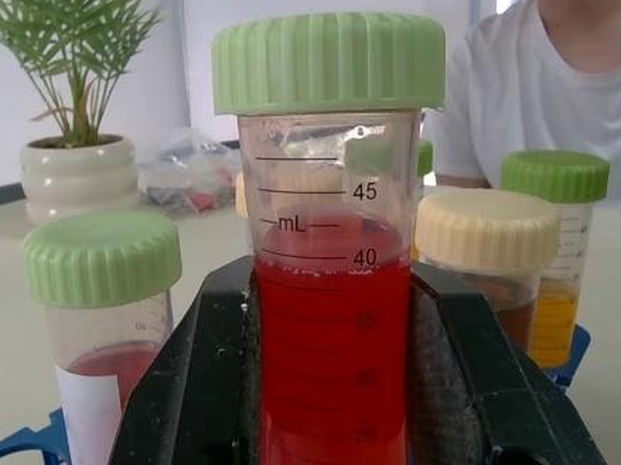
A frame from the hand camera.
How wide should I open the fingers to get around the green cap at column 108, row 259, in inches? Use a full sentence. For the green cap at column 108, row 259, the width is 1.3 inches.
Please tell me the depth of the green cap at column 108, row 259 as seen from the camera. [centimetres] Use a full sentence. The estimated depth of the green cap at column 108, row 259 from the camera is 11.7 centimetres.
